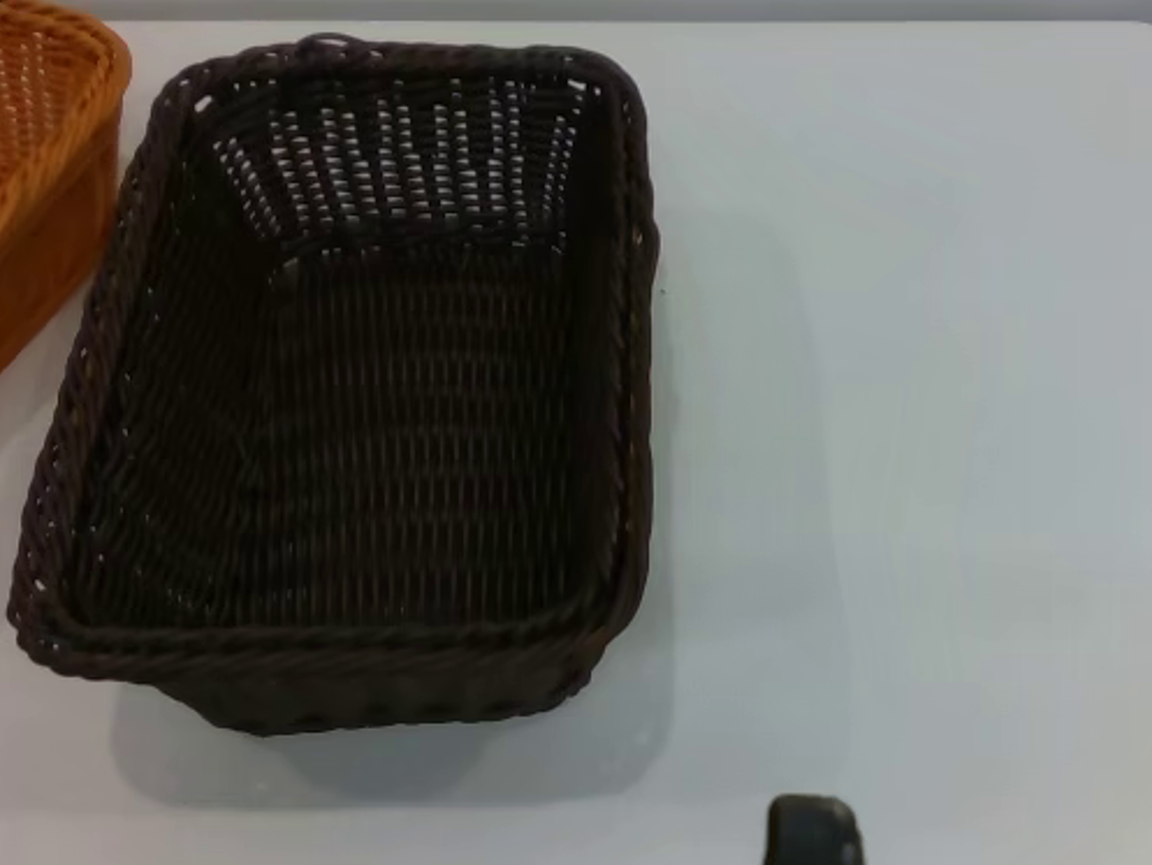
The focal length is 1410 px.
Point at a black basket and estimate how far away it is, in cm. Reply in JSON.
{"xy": [348, 383], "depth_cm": 57.8}
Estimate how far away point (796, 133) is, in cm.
66.7
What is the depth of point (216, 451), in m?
0.541
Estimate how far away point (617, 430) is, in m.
0.458
